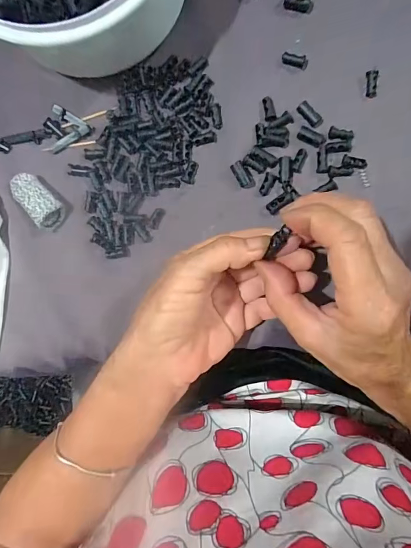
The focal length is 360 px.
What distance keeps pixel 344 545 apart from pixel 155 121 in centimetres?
29.2

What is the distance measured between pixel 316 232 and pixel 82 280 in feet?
0.604

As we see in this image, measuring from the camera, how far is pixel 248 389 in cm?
34.6

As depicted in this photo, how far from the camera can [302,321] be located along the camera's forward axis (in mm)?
214

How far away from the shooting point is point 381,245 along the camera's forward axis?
0.621 feet

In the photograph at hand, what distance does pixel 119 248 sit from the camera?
282mm

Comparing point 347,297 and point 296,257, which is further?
point 296,257

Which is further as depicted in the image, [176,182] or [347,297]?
[176,182]

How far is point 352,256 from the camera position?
0.592 ft

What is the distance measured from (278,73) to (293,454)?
0.926 ft

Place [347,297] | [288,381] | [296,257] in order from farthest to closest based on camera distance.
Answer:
[288,381] > [296,257] > [347,297]

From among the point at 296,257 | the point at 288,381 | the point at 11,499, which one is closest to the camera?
the point at 296,257

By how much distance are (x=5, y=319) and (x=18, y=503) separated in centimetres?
13.4

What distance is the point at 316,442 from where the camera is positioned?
0.273 m

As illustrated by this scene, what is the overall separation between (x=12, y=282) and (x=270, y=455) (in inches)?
9.58

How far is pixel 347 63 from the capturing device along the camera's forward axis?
26.3 cm

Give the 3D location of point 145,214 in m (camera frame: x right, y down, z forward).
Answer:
(-0.047, -0.046, 0.281)

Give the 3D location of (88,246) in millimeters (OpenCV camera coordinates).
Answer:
(-91, -21, 282)

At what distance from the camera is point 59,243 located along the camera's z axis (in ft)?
0.945

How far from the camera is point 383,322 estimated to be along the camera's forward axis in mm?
178

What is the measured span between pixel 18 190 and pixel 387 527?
1.089 ft

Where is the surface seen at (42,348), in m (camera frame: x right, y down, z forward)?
(-0.132, 0.060, 0.293)

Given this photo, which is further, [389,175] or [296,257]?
[389,175]
